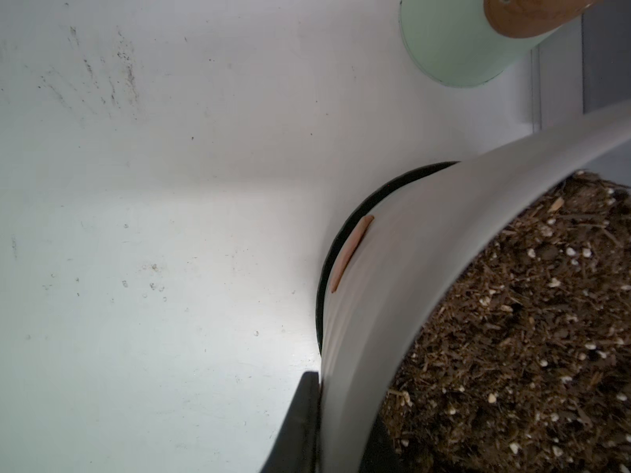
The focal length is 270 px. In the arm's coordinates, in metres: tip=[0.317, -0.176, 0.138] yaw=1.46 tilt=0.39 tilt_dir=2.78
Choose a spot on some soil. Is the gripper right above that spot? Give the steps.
Soil: pixel (550, 375)
Where the gripper would land: (320, 283)
Error right in the picture ≈ 0.130 m
Error up in the picture ≈ -0.033 m
Picture right, in the arm's axes = (cos(yaw), sin(yaw)) = (cos(1.46), sin(1.46)) = (0.111, 0.994)
Picture up, in the arm's axes = (-sin(yaw), cos(yaw)) = (-0.994, 0.111)
Move = error right × picture right + error up × picture up = 0.130 × (0.111, 0.994) + (-0.033) × (-0.994, 0.111) = (0.047, 0.126) m
New position = tip + move = (0.317, -0.176) + (0.047, 0.126) = (0.364, -0.050) m
Distance to move = √(0.047² + 0.126²) = 0.134 m
Lined up (within 0.02 m)? 0.134 ≥ 0.02, so no
